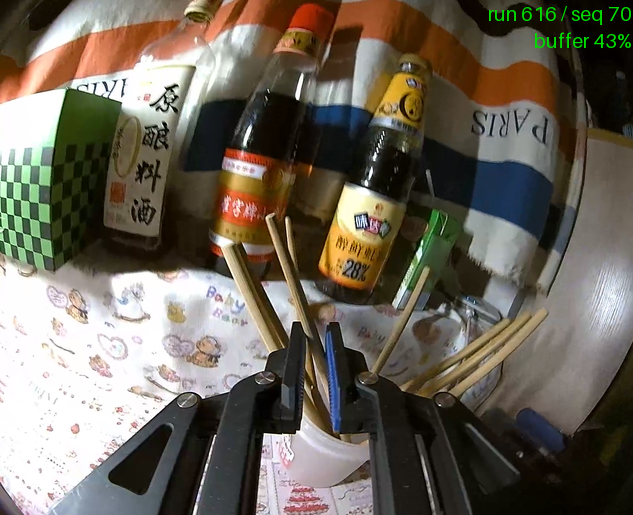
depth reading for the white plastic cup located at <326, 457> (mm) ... 140
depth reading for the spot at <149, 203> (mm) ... 160
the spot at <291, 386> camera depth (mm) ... 75
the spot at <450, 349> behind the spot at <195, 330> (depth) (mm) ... 92
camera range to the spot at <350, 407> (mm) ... 68
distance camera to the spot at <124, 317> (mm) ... 158
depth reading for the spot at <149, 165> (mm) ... 149
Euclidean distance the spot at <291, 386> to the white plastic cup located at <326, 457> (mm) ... 122
